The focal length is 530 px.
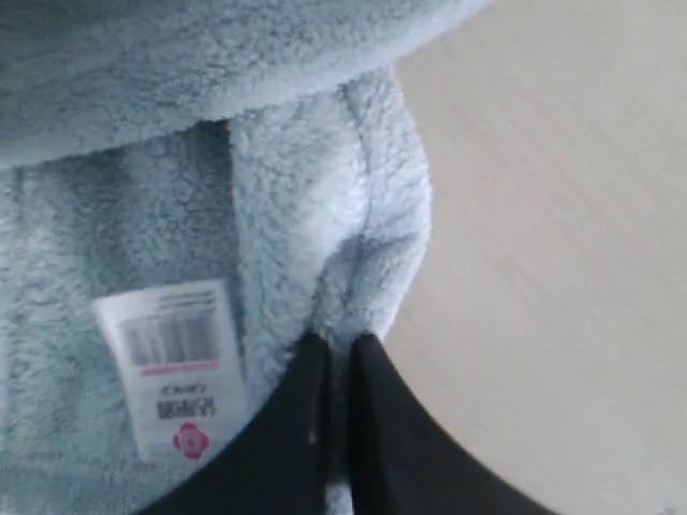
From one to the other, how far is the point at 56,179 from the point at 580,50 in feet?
0.421

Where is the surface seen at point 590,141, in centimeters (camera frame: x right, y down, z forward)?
(6.0, -2.2, 12.9)

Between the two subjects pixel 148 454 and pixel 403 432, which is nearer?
pixel 403 432

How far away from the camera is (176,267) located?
12.4 cm

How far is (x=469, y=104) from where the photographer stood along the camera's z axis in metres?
0.132

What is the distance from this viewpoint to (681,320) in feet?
0.423

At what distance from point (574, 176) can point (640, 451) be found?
69 mm

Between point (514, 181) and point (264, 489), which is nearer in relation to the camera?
point (264, 489)

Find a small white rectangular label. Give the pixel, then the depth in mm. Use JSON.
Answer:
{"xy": [177, 365], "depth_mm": 126}

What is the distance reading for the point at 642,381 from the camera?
0.130 meters

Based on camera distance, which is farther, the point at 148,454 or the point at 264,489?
the point at 148,454

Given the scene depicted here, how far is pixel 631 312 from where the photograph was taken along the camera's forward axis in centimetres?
13.0

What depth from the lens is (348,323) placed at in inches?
4.52

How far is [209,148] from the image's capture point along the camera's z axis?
0.407 ft

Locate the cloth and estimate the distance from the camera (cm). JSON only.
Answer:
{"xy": [364, 215], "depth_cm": 11.9}

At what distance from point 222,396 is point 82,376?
3.4 cm

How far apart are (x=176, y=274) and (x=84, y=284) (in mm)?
22

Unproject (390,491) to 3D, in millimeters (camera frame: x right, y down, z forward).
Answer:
(6, 31, 63)

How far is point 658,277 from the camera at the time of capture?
0.422 feet
